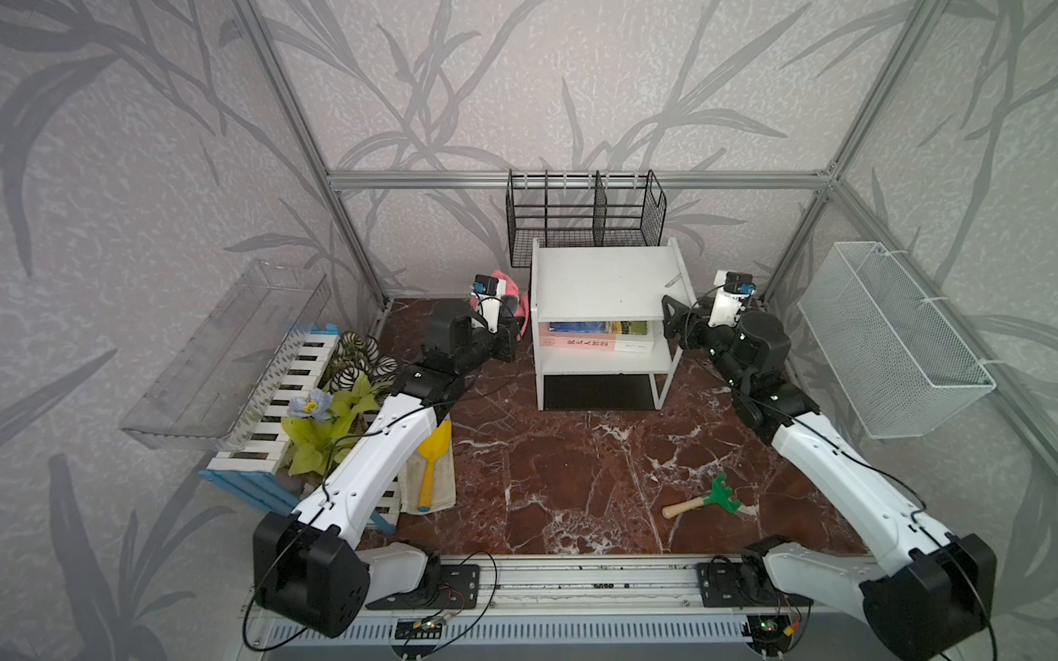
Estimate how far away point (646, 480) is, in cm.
88.3
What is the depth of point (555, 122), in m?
0.886
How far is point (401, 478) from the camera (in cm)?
82.8
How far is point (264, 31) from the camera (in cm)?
74.1
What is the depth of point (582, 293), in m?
0.737
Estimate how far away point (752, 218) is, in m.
1.081
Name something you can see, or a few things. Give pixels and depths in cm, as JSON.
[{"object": "white wire basket", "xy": [886, 369], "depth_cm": 80.4}]
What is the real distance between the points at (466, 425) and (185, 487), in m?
0.495
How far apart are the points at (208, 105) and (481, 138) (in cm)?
47.7
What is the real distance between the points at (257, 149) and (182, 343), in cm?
39.2
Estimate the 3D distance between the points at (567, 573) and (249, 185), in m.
0.949
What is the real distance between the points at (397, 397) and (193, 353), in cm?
37.1
